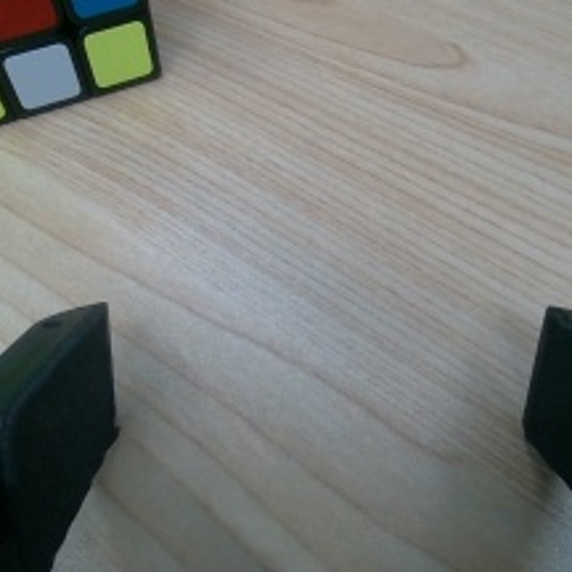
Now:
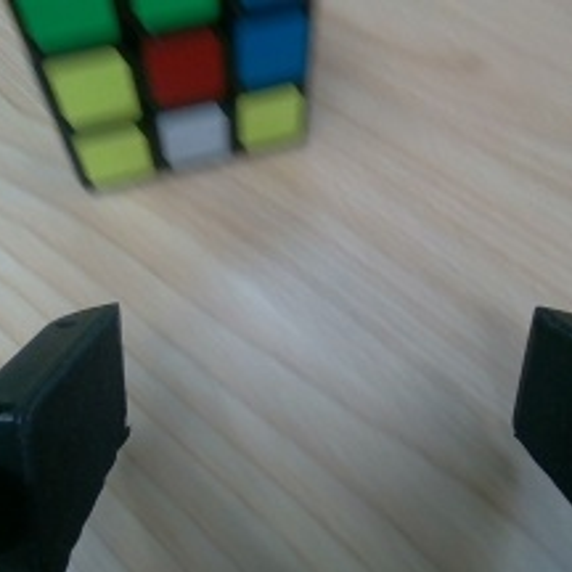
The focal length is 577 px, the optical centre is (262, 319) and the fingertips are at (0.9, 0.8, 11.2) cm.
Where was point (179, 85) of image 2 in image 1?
[10, 17]
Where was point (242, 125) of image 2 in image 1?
[88, 61]
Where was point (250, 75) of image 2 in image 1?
[85, 4]
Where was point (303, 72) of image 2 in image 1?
[145, 4]
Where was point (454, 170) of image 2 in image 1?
[303, 91]
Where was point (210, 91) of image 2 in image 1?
[45, 22]
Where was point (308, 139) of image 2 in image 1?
[159, 71]
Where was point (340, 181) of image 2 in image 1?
[194, 110]
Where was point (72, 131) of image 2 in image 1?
out of view
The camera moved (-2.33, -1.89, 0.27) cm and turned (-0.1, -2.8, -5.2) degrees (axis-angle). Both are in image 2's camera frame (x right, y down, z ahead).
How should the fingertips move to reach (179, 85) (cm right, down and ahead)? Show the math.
Same point in image 1: (10, 17)
Lens distortion: small
Without the rotation = (10, 17) rotated by (0.1, 2.8, 5.2) degrees = (70, 1)
Shift in x = 70 − 179 = -109 px
Pixels from centre = 70 − 262 = -192 px
Depth = (focal length × move right − pixels from centre × move ahead) ÷ shift = (577 × (-2.33) − (-192) × 0.27) ÷ (-109) = (-1344.41 − (-51.84)) ÷ (-109) = -1292.57 ÷ (-109) = 11.9 cm
Right of the camera = (x − centre x) × depth ÷ focal length = (179 − 262) × 11.9 ÷ 577 = -1.7 cm
Down from the camera = (y − centre y) × depth ÷ focal length = (85 − 319) × 11.9 ÷ 577 = -4.8 cm
From the fingertips = (right, down, depth) − fingertips = (-1.7, -4.8, 11.9) − (0.9, 0.8, 11.2) = (-2.6, -5.6, 0.7) cm
If I closed now, would that point be between the fingertips? no
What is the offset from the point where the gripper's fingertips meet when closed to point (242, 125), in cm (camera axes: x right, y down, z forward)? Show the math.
Same point in image 1: (88, 61)
Lens distortion: small
Without the rotation = (88, 61) rotated by (0.1, 2.8, 5.2) degrees = (142, 50)
Shift in x = 142 − 242 = -100 px
Pixels from centre = 142 − 262 = -120 px
Depth = (focal length × move right − pixels from centre × move ahead) ÷ shift = (577 × (-2.33) − (-120) × 0.27) ÷ (-100) = (-1344.41 − (-32.4)) ÷ (-100) = -1312.01 ÷ (-100) = 13.1 cm
Right of the camera = (x − centre x) × depth ÷ focal length = (242 − 262) × 13.1 ÷ 577 = -0.5 cm
Down from the camera = (y − centre y) × depth ÷ focal length = (125 − 319) × 13.1 ÷ 577 = -4.4 cm
From the fingertips = (right, down, depth) − fingertips = (-0.5, -4.4, 13.1) − (0.9, 0.8, 11.2) = (-1.4, -5.2, 1.9) cm
If I closed now, would that point be between the fingertips? no
